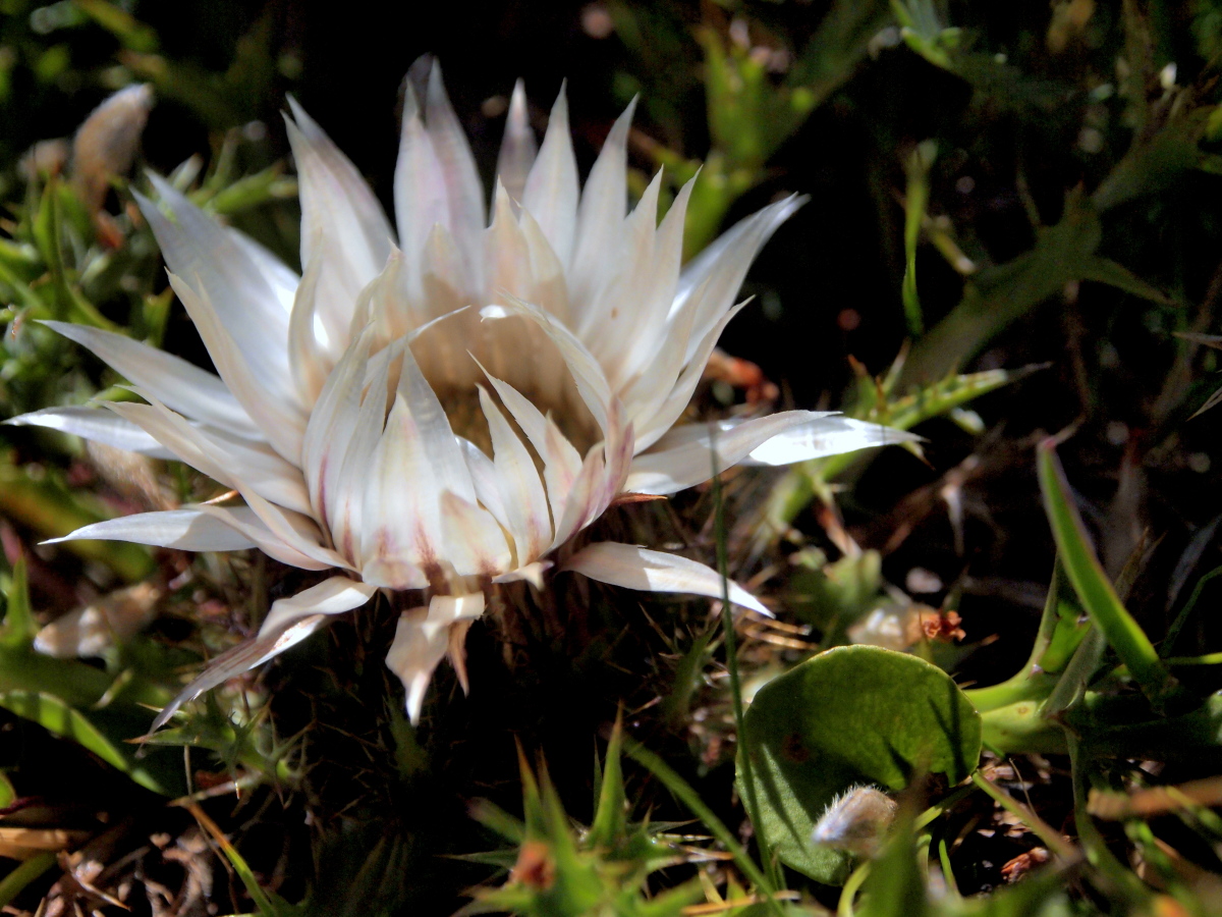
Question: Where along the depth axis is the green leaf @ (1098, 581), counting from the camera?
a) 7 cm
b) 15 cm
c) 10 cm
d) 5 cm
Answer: c

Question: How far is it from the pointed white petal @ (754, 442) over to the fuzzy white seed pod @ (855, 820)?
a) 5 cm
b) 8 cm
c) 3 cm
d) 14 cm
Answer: c

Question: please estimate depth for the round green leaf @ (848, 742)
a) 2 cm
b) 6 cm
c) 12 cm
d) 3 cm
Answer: c

